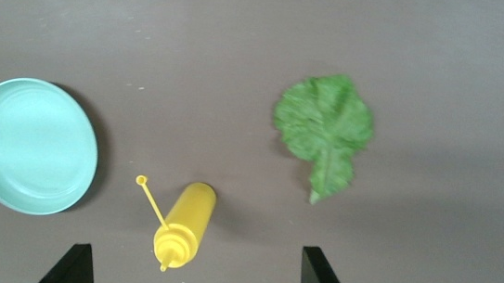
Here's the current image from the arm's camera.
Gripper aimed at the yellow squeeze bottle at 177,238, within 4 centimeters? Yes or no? No
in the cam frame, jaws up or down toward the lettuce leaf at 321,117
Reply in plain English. Camera frame says up.
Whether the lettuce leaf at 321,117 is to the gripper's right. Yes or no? Yes
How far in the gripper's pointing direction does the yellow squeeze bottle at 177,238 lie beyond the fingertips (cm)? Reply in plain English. About 19.1 centimeters along the axis.
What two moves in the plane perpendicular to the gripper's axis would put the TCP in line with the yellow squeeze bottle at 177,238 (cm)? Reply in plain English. Shift 3.4 centimeters left and 7.9 centimeters down.
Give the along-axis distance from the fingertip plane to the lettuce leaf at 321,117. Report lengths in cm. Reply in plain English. The lettuce leaf at 321,117: 30.1 centimeters.
